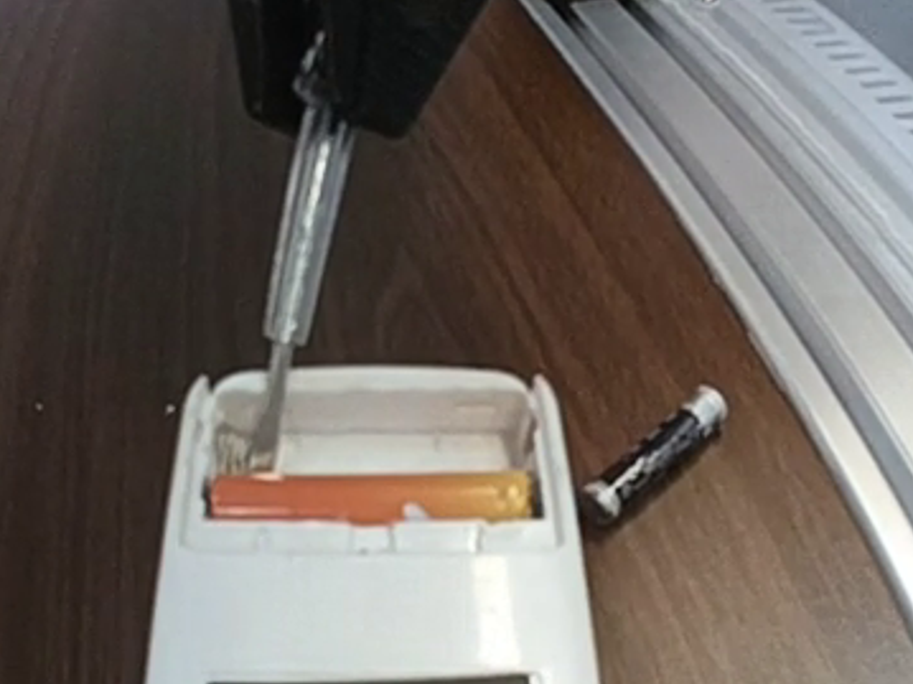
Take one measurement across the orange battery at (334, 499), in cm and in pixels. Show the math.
True span ≈ 4.3 cm
Opposite edges: (209, 502), (532, 496)
Span in pixels = √((532 - 209)² + (502 - 496)²) = 323 px
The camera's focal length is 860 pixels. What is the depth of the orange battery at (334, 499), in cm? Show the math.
Depth = focal length · true span / span in pixels = 860 · 4.3 / 323 = 11.4 cm
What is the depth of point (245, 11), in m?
0.116
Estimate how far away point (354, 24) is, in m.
0.107
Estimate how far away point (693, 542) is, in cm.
17.3
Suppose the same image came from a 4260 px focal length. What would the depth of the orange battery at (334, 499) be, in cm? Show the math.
Depth = focal length · true span / span in pixels = 4260 · 4.3 / 323 = 56.7 cm
